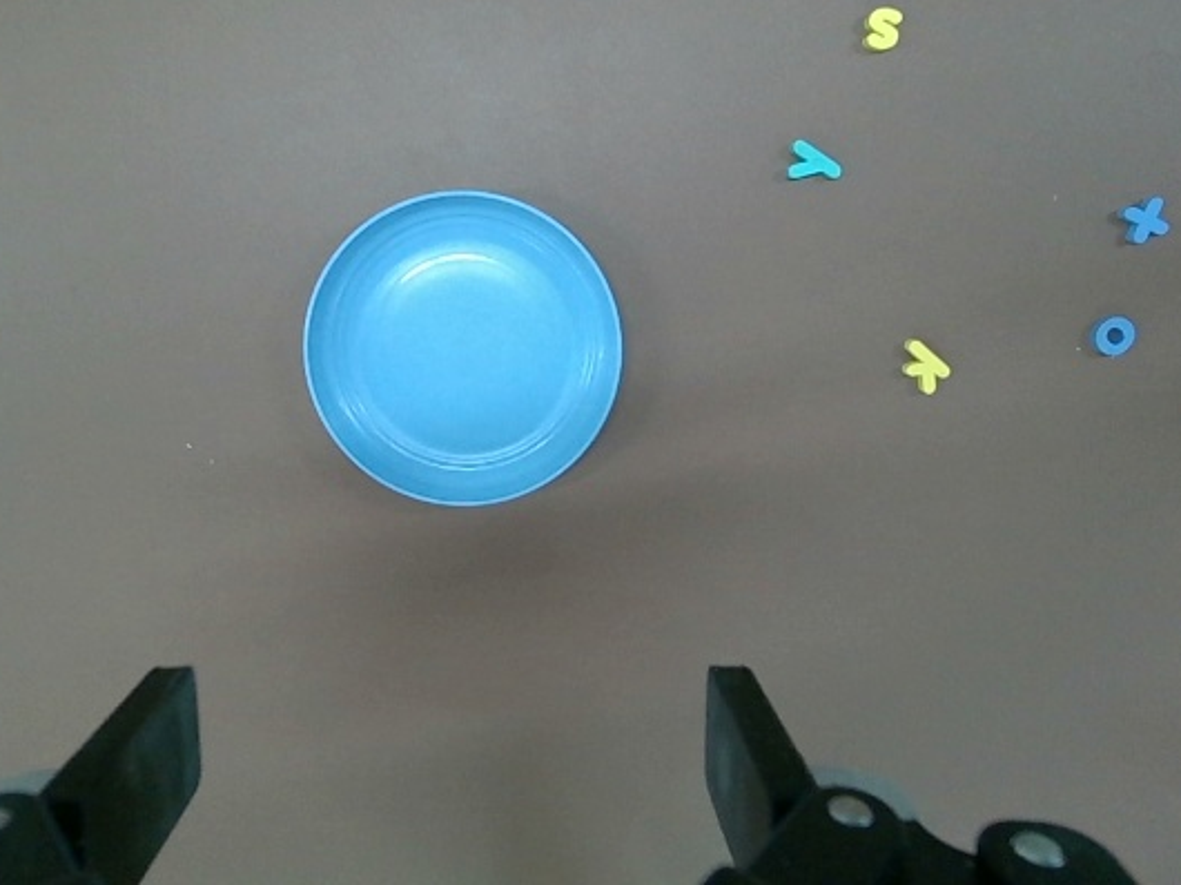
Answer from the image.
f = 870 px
### Any idea how wide the blue plate is?
Around 197 mm, I'd say.

### How far is the blue plate from where the picture was taken?
Approximately 552 mm.

